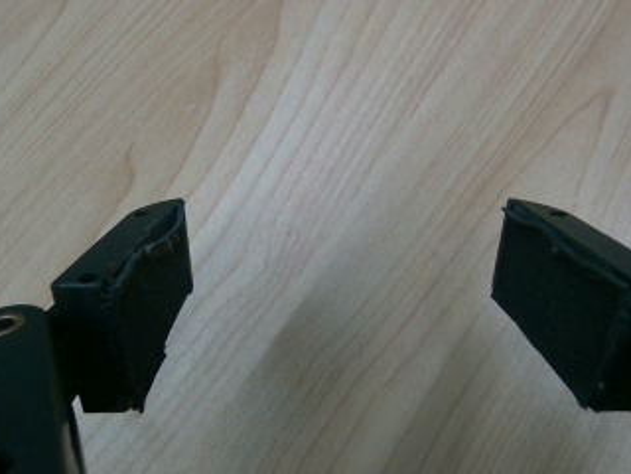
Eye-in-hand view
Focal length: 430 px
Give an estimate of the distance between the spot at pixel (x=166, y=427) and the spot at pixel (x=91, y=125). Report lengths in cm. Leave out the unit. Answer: 12.2
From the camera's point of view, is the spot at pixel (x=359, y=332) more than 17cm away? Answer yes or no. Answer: No
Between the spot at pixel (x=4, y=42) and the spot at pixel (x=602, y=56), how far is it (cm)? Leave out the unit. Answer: 25.5
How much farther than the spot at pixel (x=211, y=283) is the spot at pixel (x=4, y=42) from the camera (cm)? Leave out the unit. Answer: 6.6
